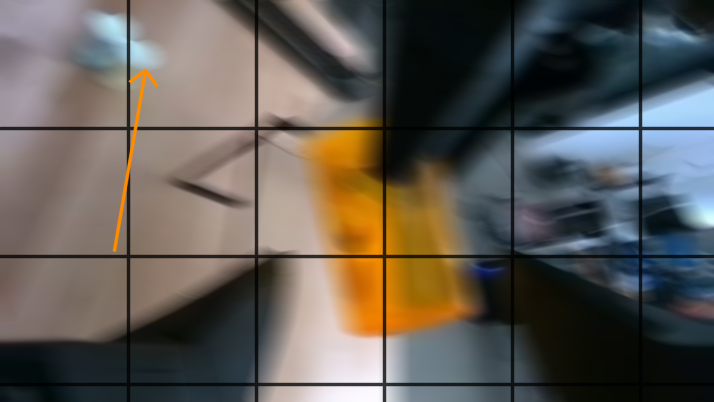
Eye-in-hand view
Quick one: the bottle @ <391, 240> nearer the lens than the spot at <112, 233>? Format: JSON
{"result": true}
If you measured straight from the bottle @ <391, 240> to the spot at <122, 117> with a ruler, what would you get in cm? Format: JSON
{"result_cm": 37.9}
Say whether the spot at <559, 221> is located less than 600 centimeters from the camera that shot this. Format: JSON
{"result": true}
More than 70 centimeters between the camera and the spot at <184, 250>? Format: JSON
{"result": false}
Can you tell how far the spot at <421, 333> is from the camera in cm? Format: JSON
{"result_cm": 218.4}
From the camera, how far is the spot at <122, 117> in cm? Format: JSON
{"result_cm": 37.3}
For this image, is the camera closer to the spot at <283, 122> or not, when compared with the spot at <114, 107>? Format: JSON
{"result": true}
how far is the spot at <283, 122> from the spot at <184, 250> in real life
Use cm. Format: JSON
{"result_cm": 19.3}
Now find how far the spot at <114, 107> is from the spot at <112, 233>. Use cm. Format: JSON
{"result_cm": 13.3}
